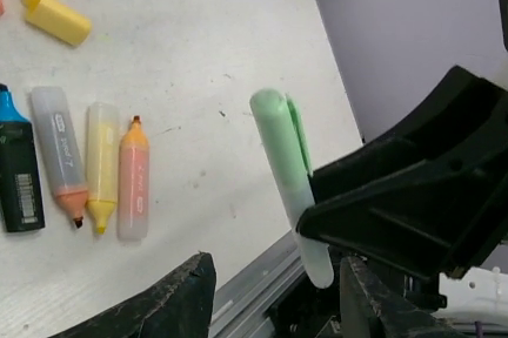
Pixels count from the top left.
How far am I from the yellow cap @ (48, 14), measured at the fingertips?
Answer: approx 11.6 inches
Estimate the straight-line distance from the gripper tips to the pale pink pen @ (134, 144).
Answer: Approximately 10.5 inches.
